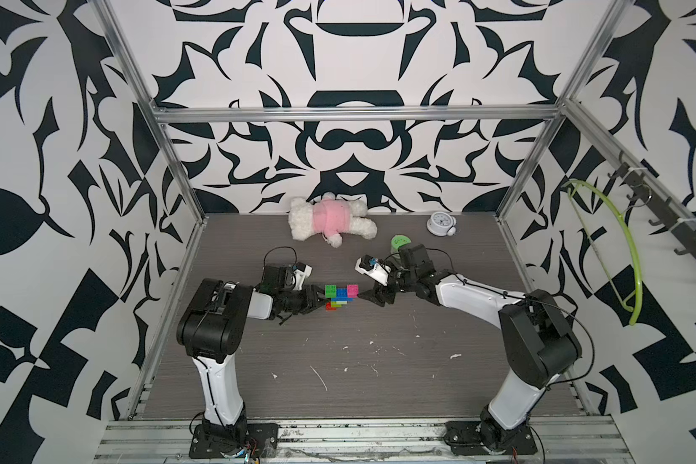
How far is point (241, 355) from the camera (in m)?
0.892
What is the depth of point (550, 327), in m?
0.527
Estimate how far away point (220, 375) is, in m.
0.567
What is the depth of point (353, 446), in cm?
74.9
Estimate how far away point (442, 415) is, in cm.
79.5
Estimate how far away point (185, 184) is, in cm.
112.7
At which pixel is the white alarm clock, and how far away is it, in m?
(441, 223), 1.160 m
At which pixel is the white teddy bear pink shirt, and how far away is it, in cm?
(331, 216), 109.5 cm
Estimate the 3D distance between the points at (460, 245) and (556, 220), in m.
0.299
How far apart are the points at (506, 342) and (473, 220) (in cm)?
78.7
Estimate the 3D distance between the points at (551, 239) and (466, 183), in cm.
34.1
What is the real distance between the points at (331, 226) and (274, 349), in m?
0.443
